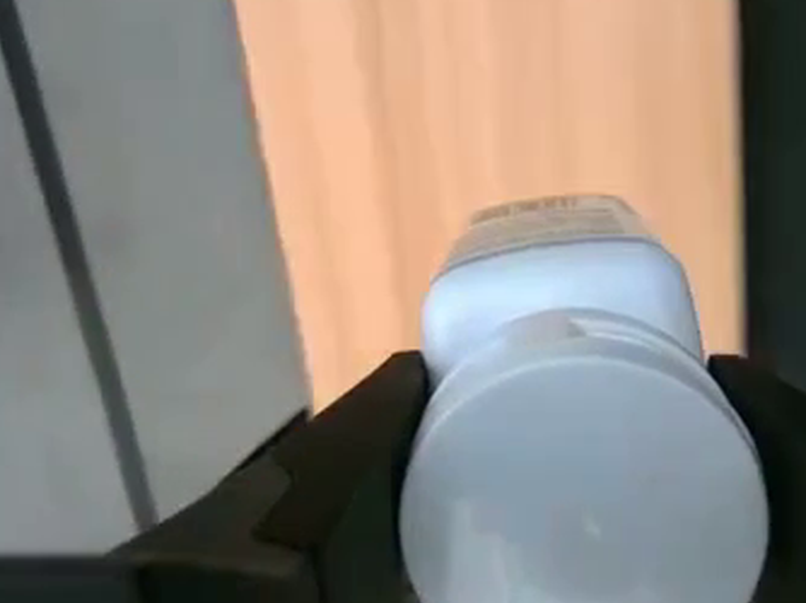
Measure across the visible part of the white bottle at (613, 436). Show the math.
Actual size: about 3.4 cm
Endpoints: (416, 436), (749, 436)
Size in pixels = 749 - 416 = 333 px
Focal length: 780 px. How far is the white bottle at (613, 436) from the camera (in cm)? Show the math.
Depth = focal length * actual size / size in pixels = 780 * 3.4 / 333 = 8.0 cm
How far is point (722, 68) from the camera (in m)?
0.266
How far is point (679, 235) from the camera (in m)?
0.288
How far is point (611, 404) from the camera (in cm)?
8.0
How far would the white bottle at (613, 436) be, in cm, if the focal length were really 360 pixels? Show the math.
Depth = focal length * actual size / size in pixels = 360 * 3.4 / 333 = 3.7 cm
